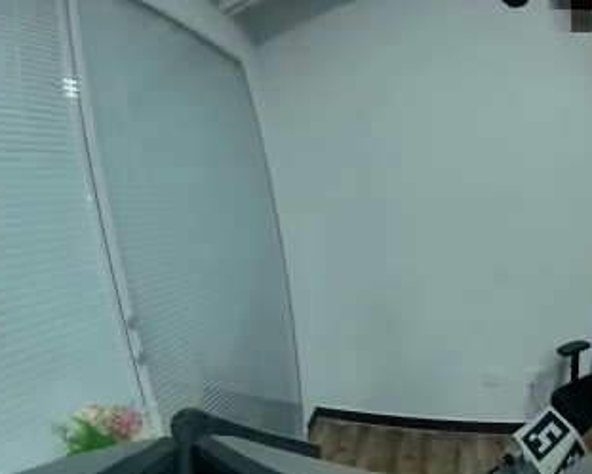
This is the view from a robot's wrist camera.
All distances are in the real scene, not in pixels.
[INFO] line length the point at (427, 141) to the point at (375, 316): 1.07 meters
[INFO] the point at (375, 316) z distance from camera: 1.81 meters
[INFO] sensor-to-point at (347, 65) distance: 1.85 meters
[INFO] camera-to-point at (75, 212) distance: 0.59 meters
